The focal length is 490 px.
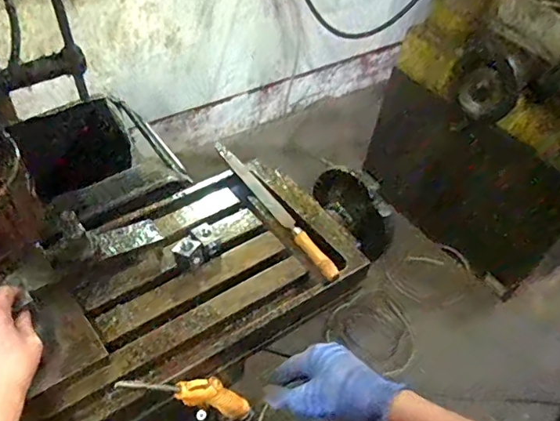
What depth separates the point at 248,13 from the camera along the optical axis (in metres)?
1.917

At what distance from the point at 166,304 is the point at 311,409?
20.5 centimetres

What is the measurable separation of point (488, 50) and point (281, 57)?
3.516 ft

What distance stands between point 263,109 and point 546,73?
125.4 cm

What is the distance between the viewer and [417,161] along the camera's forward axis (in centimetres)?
160.4

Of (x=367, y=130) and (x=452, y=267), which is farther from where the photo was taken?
(x=367, y=130)

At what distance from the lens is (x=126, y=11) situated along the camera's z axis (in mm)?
1603

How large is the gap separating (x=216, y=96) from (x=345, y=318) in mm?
1076

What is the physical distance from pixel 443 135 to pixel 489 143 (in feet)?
0.462

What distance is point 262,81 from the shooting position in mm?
2162

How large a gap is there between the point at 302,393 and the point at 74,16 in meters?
1.451

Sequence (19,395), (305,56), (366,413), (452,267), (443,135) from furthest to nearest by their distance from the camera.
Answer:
(305,56) → (452,267) → (443,135) → (366,413) → (19,395)

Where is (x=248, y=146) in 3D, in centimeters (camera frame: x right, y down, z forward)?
(-15.4, -28.3, 229.4)

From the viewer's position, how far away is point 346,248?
63.0 centimetres

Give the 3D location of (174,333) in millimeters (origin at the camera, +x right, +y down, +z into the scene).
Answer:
(-118, 137, 519)

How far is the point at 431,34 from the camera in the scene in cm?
164.5

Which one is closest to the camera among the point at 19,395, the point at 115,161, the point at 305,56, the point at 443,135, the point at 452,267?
the point at 19,395

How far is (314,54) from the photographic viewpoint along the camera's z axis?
227.4 centimetres

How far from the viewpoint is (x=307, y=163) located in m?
2.443

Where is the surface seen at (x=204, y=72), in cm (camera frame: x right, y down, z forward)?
(-30.0, -52.1, 195.4)

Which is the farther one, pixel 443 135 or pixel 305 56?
pixel 305 56

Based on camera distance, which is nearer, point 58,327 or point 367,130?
point 58,327

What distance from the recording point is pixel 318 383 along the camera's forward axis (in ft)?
1.432
